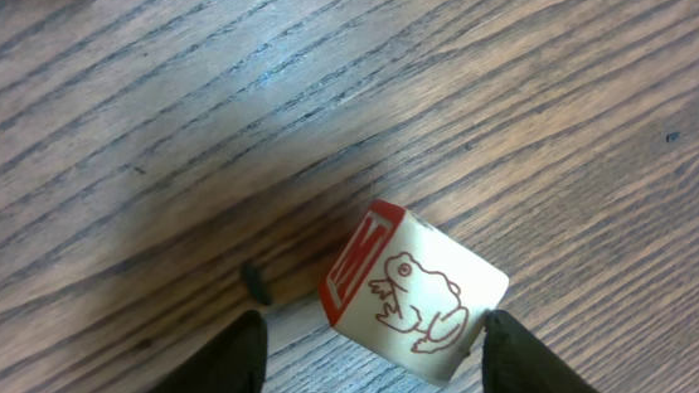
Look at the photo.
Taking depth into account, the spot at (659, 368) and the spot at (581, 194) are 7.2 cm apart.
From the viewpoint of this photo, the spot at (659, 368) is 13.9 cm away.
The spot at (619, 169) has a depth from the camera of 12.8 cm.
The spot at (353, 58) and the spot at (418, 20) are 2.2 cm apart.
